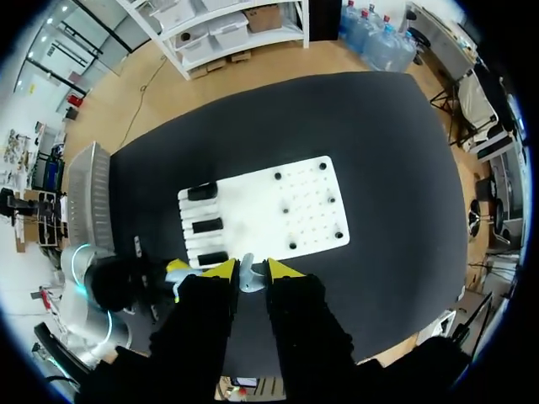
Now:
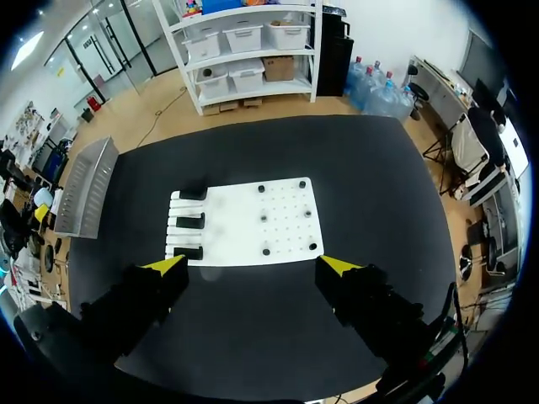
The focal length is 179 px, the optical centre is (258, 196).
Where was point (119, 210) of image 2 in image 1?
[128, 220]
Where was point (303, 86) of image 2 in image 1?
[293, 33]
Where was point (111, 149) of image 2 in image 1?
[100, 155]
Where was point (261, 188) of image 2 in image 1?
[277, 175]
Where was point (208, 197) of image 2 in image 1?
[220, 192]
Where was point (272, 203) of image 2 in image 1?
[292, 191]
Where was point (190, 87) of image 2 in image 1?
[170, 55]
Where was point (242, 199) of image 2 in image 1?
[258, 189]
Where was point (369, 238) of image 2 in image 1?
[391, 218]
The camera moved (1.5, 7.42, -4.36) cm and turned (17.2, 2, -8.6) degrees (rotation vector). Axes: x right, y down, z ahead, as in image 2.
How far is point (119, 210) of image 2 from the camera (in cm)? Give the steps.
In image 1: (128, 220)
Lens distortion: too large to triangulate
Depth: about 36.9 cm
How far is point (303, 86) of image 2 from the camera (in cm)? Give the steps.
In image 1: (293, 33)
Lens distortion: too large to triangulate
Depth: about 145.2 cm
